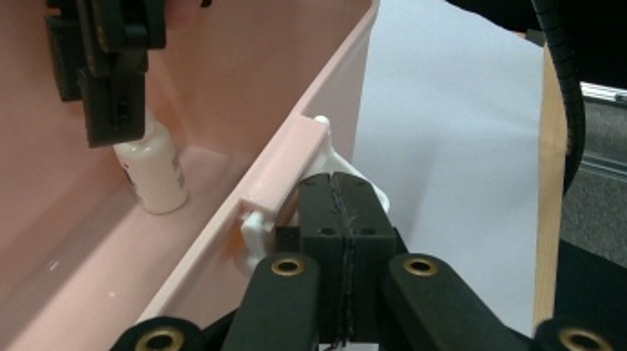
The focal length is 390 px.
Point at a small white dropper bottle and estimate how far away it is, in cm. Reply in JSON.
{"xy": [147, 154], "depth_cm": 21.2}
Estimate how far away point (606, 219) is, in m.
1.015
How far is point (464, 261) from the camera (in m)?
0.227
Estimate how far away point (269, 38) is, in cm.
19.5
